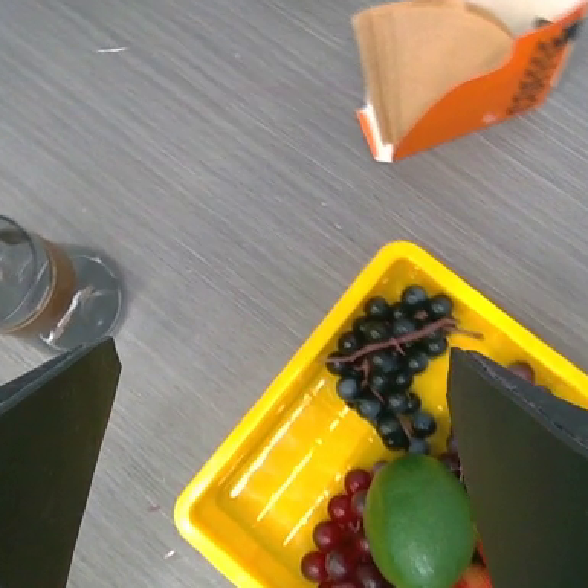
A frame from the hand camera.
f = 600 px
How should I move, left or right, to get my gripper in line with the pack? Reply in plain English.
In this image, the pack sits on the gripper's right.

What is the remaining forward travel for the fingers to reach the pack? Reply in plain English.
In the gripper's forward direction, the gap from the tips to the pack measures 32.2 centimeters.

